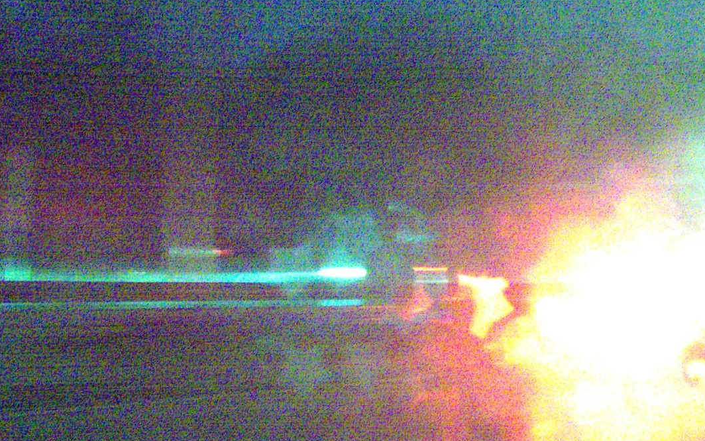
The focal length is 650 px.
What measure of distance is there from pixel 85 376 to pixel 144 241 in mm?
20274

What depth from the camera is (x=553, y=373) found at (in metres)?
7.29

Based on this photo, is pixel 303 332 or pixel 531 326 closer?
pixel 531 326

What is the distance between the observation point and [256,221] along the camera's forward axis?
3242 cm

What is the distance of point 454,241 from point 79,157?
18461 mm

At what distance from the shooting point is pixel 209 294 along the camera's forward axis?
10.9 meters

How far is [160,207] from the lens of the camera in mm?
28758

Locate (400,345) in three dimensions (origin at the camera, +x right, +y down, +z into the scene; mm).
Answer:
(753, 1879, 10120)

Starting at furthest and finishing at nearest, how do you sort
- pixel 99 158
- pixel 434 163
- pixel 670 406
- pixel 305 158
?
pixel 434 163 → pixel 305 158 → pixel 99 158 → pixel 670 406

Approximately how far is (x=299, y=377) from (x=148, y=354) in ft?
6.63

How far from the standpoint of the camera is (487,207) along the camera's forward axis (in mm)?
43257

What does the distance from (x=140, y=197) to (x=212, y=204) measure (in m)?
3.69

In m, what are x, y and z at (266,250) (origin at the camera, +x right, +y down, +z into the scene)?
(-3.76, 1.27, 28.42)

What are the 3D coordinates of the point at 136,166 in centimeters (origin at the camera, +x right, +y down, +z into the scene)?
(-1034, -246, 3158)

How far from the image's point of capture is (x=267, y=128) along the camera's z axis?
31.9m

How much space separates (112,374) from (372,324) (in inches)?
170

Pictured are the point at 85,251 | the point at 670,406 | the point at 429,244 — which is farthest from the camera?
the point at 429,244

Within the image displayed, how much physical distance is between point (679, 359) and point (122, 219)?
22955 mm

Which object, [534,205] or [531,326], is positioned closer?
[531,326]

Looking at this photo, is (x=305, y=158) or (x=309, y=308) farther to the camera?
(x=305, y=158)

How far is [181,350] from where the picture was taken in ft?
28.1

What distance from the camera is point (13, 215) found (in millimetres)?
24174

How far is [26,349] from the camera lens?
7.75 metres
